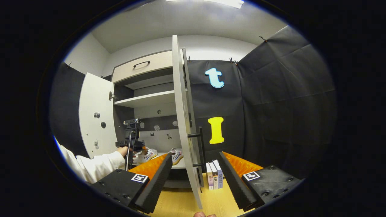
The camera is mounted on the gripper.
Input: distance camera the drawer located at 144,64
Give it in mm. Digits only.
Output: 475
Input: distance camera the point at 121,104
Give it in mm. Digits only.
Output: 542
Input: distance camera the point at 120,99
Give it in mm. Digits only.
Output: 551
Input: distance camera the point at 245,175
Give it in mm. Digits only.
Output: 63
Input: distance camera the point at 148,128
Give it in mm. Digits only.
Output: 733
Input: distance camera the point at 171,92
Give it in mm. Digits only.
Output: 493
